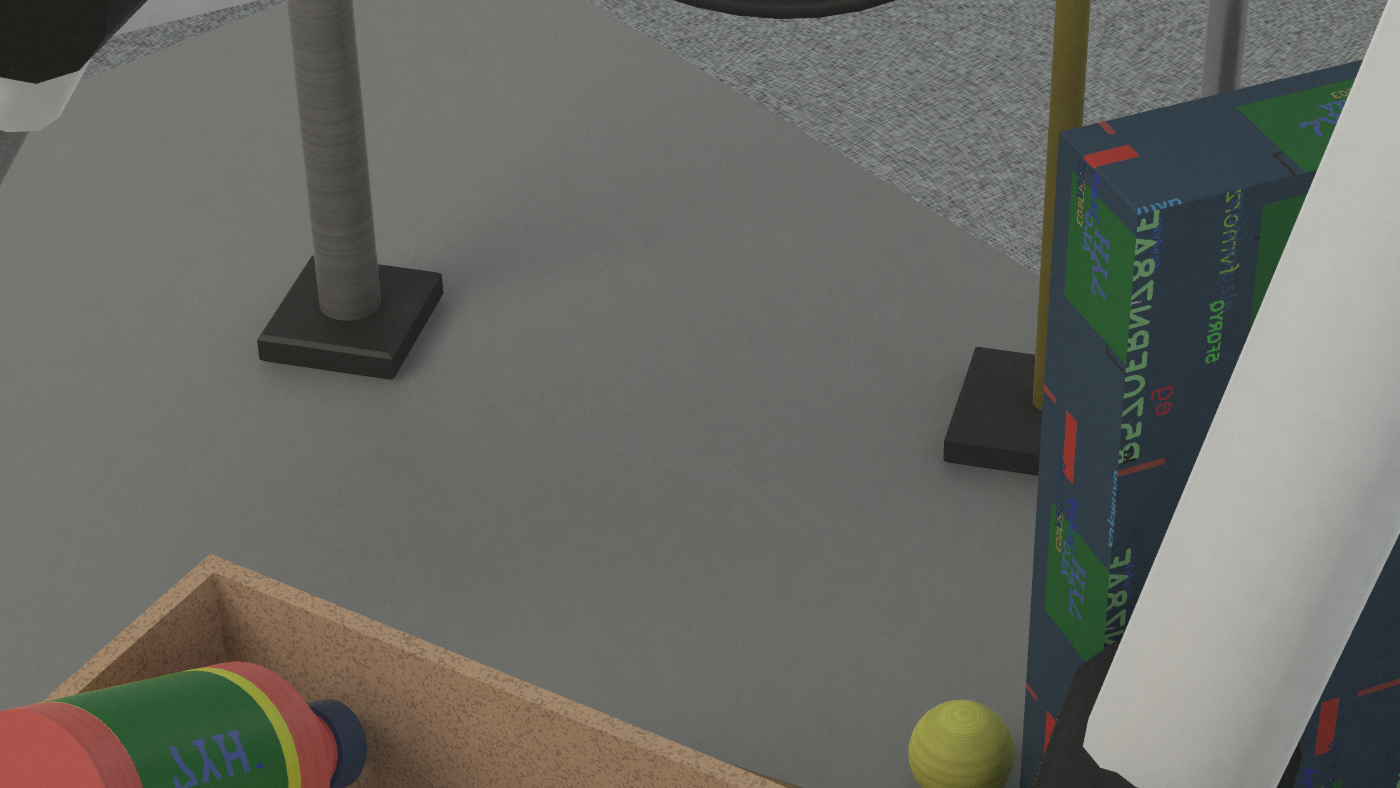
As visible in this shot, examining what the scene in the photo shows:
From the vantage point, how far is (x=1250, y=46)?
3.431 meters

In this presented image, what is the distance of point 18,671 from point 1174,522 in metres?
0.523

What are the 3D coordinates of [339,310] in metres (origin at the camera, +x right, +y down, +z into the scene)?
(-0.163, -0.038, 1.417)

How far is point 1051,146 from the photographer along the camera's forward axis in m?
1.278

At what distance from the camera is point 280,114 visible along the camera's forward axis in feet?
5.230

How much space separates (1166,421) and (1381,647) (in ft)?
0.540

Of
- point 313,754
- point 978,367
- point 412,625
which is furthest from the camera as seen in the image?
point 978,367

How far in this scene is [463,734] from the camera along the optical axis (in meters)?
1.004

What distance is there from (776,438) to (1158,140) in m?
0.401

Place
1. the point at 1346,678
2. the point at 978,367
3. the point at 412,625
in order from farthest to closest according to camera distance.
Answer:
the point at 978,367 → the point at 412,625 → the point at 1346,678

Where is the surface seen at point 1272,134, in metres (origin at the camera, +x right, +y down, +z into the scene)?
(0.183, -0.083, 0.998)

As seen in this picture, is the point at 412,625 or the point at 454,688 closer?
the point at 454,688

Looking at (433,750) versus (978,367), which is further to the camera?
(978,367)

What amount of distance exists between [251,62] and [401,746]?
0.690 metres

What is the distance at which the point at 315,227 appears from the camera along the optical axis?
1.395 metres

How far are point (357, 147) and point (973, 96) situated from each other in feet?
6.709

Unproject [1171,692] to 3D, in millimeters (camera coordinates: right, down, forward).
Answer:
(144, 91, 952)

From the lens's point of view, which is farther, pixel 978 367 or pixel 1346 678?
pixel 978 367

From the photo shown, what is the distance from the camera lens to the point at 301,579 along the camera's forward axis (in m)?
1.296

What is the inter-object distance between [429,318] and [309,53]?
0.161 meters

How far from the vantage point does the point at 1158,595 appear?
0.950 meters

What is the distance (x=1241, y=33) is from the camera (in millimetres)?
2201

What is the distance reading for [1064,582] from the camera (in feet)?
3.567
